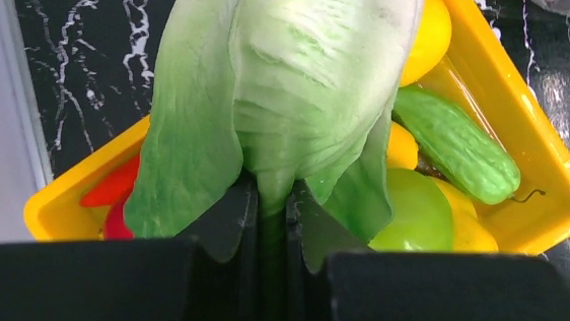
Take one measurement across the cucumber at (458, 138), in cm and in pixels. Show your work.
Actual size ≈ 4.4 cm
Edge pixels: (434, 165), (474, 122)
Size in the image = √((474 − 434)² + (165 − 122)²) = 59 px
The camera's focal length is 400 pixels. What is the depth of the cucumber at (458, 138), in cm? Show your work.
Depth = focal length × actual size / size in the image = 400 × 4.4 / 59 = 29.8 cm
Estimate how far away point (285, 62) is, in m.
0.123
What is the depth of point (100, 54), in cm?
35.5
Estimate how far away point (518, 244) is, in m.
0.293
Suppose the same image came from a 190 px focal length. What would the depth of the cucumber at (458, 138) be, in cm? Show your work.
Depth = focal length × actual size / size in the image = 190 × 4.4 / 59 = 14.2 cm
